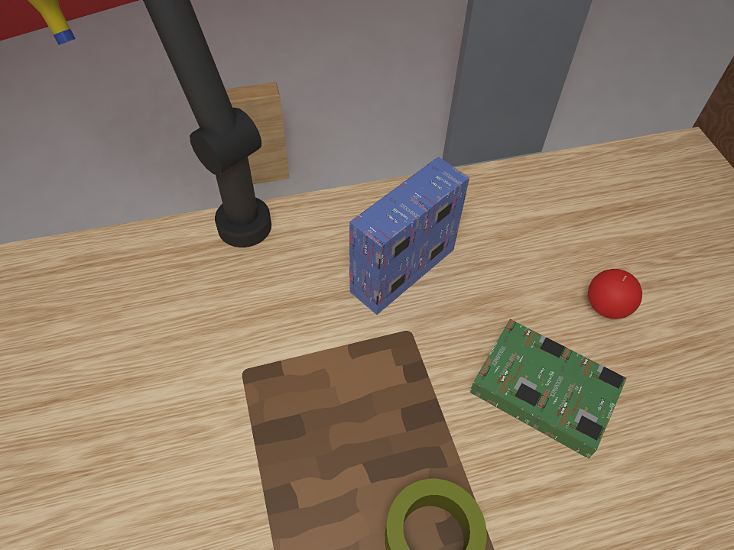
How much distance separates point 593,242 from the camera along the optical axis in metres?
1.007

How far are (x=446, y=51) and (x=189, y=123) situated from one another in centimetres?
120.1

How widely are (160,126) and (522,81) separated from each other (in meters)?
1.417

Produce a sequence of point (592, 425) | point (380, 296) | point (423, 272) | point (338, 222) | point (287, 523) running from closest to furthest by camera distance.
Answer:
1. point (287, 523)
2. point (592, 425)
3. point (380, 296)
4. point (423, 272)
5. point (338, 222)

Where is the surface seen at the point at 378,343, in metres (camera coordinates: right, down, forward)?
(0.017, 0.099, 0.887)

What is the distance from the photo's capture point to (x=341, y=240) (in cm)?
99.9

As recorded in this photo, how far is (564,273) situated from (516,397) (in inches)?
10.11

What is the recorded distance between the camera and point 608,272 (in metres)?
0.893

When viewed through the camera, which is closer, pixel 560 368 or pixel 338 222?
pixel 560 368

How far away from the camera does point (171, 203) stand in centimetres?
222.8

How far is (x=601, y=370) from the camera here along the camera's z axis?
83.4 centimetres

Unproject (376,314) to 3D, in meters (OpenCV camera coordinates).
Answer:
(0.014, 0.059, 0.914)

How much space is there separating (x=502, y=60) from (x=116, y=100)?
5.220ft

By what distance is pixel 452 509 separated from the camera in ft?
2.407

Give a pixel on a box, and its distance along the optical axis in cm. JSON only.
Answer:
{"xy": [405, 234], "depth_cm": 81.3}

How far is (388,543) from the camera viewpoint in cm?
69.0

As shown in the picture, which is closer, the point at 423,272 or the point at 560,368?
the point at 560,368

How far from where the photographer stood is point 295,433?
0.805 meters
